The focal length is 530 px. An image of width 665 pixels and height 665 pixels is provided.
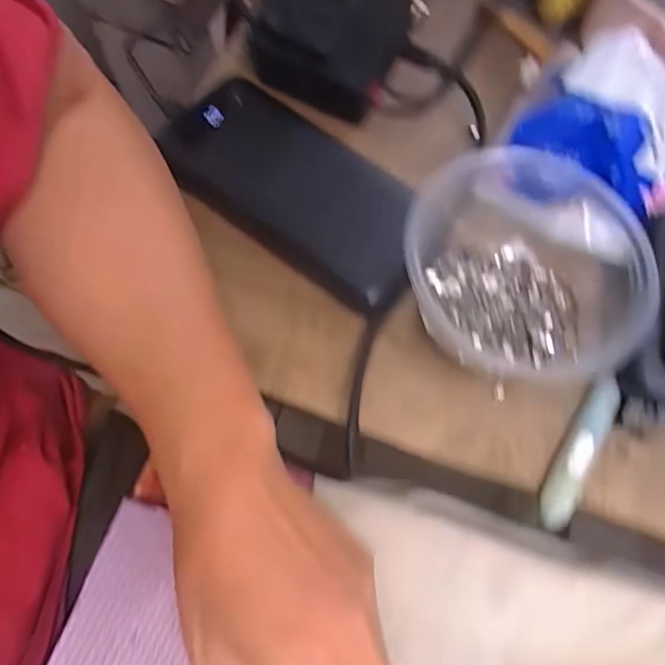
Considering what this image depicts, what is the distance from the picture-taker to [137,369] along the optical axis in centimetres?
23.2

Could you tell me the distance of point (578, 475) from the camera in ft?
0.81

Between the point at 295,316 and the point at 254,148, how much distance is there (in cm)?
10.0

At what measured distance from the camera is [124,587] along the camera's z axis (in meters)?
0.25

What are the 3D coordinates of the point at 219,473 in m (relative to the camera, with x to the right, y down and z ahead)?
(-0.045, 0.056, 0.211)

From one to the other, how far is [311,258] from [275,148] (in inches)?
2.69

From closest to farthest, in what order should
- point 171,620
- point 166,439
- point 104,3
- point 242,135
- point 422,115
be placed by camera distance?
1. point 166,439
2. point 171,620
3. point 242,135
4. point 422,115
5. point 104,3

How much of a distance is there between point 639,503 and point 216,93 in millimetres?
308

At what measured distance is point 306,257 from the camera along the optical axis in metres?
0.29

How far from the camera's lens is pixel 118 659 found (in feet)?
0.78

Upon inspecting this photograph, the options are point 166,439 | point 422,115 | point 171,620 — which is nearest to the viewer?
point 166,439

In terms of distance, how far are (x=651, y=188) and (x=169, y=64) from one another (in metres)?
0.42

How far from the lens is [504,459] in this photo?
0.26m

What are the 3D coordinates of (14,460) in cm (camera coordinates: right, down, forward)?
(-18.1, 7.2, 30.4)

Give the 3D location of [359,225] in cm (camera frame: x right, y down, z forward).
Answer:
(1.4, -5.7, 28.0)

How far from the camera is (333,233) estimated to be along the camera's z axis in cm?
28.5

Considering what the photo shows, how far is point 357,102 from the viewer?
318 mm

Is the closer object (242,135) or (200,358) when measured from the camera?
(200,358)

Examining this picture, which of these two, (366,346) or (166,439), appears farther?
(366,346)

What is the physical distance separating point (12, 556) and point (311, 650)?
8.31 inches

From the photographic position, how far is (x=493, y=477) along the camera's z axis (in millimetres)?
257

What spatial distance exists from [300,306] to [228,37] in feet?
1.06

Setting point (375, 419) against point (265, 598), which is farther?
point (375, 419)
